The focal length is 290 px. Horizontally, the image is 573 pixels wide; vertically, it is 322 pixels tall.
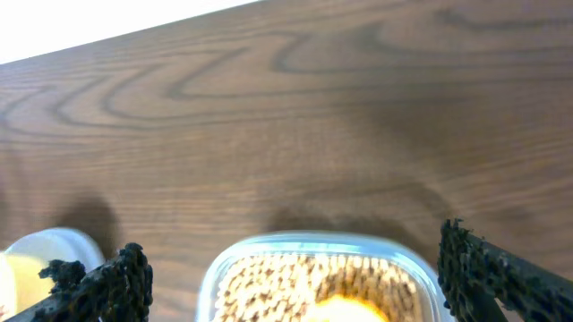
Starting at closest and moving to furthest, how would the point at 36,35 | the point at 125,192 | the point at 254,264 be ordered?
the point at 254,264, the point at 125,192, the point at 36,35

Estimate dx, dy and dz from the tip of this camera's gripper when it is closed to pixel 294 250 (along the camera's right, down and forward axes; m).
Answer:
(0.007, 0.028, 0.105)

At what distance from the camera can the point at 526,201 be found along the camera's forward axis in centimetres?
22.2

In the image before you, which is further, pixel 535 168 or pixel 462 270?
pixel 535 168

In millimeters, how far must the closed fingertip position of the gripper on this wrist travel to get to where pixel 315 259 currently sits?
122

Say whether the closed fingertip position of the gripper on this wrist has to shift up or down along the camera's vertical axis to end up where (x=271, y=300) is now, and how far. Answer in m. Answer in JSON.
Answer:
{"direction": "down", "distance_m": 0.064}

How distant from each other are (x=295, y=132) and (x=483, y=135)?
164 millimetres

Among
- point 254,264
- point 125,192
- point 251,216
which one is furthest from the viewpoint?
point 125,192

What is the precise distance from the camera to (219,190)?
0.989ft

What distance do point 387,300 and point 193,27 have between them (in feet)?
1.21

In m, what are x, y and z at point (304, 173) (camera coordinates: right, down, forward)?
(0.020, 0.013, 0.279)

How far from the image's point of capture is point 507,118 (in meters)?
0.24

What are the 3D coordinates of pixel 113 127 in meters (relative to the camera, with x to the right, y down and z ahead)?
(-0.217, -0.041, 0.368)

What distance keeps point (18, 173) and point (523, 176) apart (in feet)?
1.91

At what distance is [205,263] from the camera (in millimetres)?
286

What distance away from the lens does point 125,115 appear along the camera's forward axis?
36.6cm

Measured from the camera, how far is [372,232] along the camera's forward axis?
24.9 cm

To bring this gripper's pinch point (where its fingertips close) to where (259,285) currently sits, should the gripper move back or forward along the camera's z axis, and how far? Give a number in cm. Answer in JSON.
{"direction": "forward", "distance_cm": 11.2}

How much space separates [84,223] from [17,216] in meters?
0.12

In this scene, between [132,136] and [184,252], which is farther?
[132,136]

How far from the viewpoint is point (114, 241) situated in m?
0.32

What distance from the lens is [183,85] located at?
35.1 centimetres

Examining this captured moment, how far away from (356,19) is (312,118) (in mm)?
118

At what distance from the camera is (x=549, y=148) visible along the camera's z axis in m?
0.23

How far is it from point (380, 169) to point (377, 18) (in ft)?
0.52

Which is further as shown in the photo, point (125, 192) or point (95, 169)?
point (95, 169)

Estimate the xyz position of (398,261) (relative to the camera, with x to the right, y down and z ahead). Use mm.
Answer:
(70, 63, 177)
